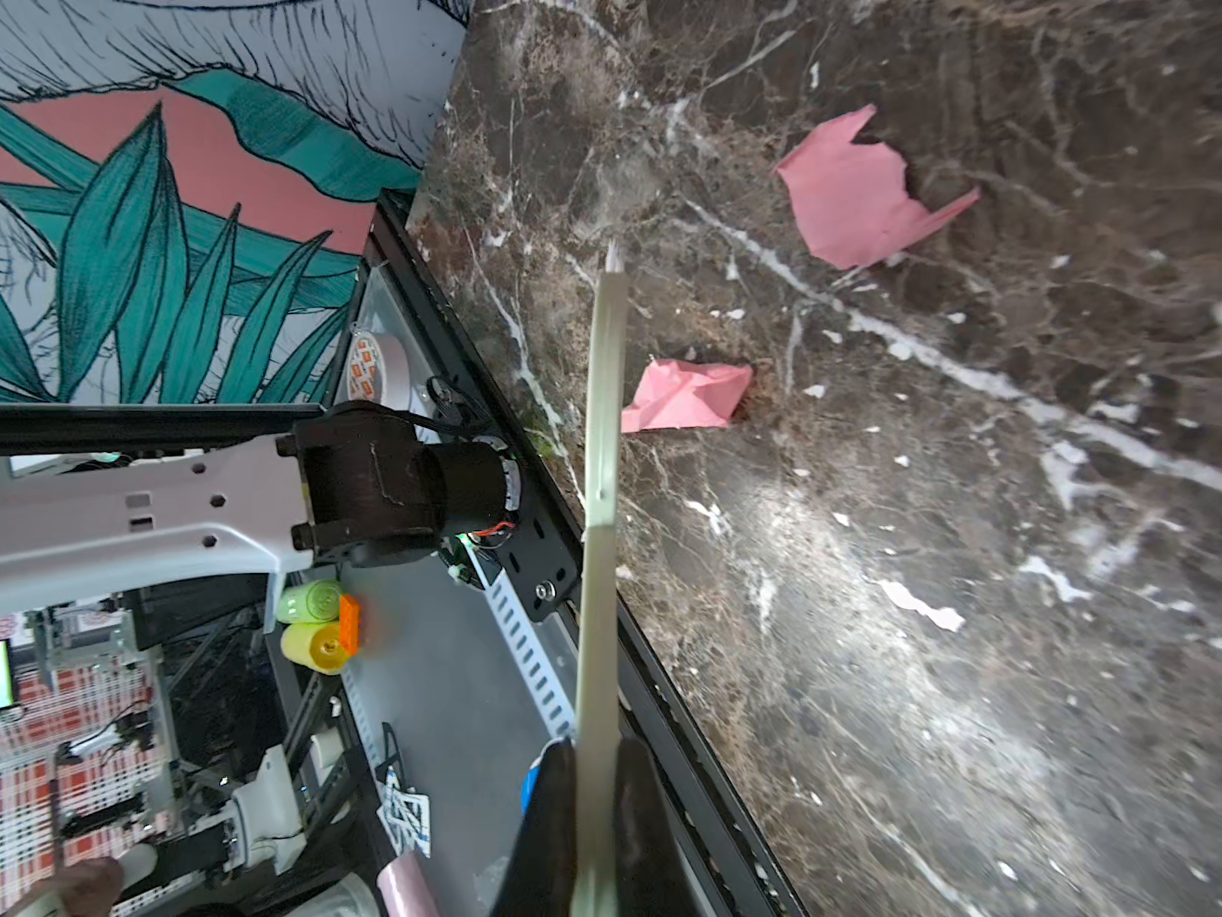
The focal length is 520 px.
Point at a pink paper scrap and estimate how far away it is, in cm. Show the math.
Position in the image: (857, 215)
Edge pixels: (838, 117), (908, 245)
Size in the image = √((908 - 838)² + (245 - 117)²) = 146 px
True size ≈ 5.6 cm
Distance from the camera = focal length · true size / size in the image = 520 · 5.6 / 146 = 19.9 cm
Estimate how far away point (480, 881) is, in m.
0.467
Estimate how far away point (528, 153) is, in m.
0.357
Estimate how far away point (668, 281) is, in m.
0.285
